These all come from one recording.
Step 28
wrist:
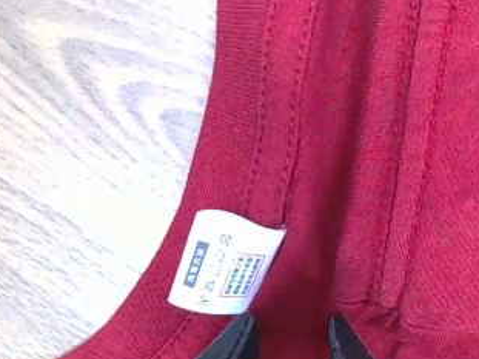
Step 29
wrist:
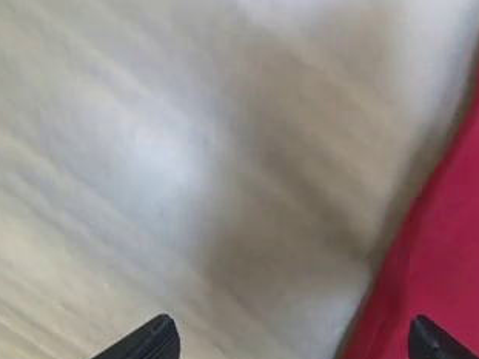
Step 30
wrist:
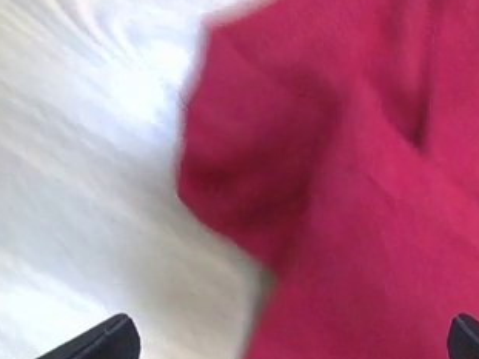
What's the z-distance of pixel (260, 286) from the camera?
Close to 0.225 metres.
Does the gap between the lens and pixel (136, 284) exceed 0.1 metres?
Yes
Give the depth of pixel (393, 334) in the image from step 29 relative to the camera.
I'd estimate 0.162 metres.
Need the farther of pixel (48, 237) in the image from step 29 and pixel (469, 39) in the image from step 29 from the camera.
It's pixel (48, 237) in the image from step 29.
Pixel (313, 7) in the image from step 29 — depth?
0.150 metres from the camera.
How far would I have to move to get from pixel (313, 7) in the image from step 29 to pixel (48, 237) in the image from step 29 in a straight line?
My estimate is 0.095 metres.
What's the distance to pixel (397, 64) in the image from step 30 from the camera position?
About 0.217 metres.
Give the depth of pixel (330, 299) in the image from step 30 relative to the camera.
Estimated at 0.221 metres.
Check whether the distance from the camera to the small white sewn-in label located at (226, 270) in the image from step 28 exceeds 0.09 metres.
Yes
